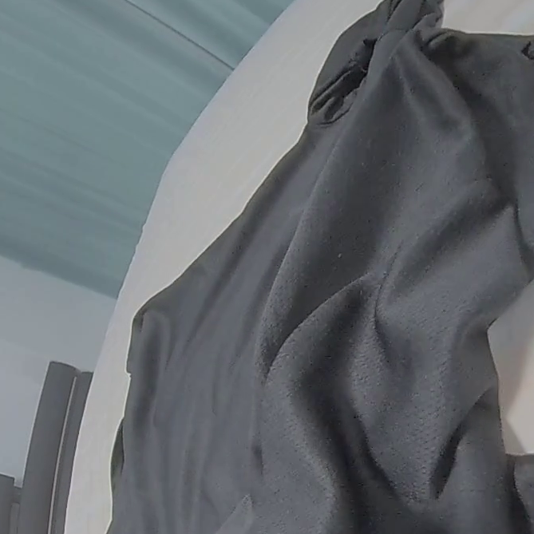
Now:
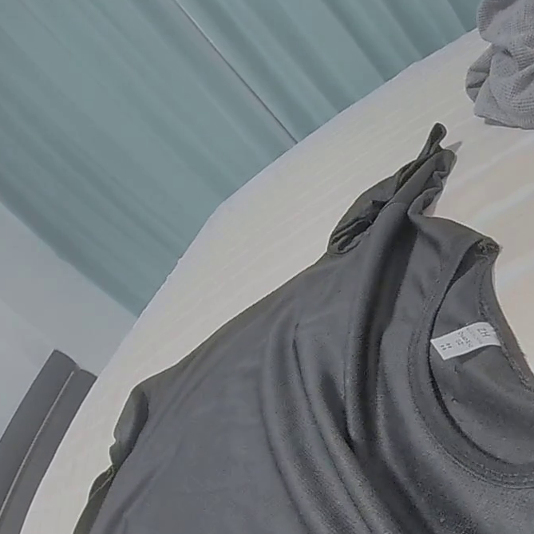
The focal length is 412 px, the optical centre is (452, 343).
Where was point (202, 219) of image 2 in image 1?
[159, 180]
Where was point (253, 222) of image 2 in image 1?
[210, 152]
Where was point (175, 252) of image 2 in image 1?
[141, 224]
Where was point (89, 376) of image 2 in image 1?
[89, 375]
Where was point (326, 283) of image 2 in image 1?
[317, 164]
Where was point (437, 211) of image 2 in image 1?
[451, 29]
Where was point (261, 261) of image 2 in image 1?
[229, 182]
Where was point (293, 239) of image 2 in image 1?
[260, 143]
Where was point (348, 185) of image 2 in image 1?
[310, 66]
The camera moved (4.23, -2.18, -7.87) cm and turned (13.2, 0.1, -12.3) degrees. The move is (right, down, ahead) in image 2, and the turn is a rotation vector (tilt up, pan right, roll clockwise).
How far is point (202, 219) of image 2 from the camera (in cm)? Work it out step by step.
Same point in image 1: (159, 180)
Lens distortion: too large to triangulate
Estimated depth ~ 177.8 cm
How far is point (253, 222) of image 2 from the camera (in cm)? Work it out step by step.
Same point in image 1: (210, 152)
Lens distortion: too large to triangulate
Estimated depth ~ 76.2 cm
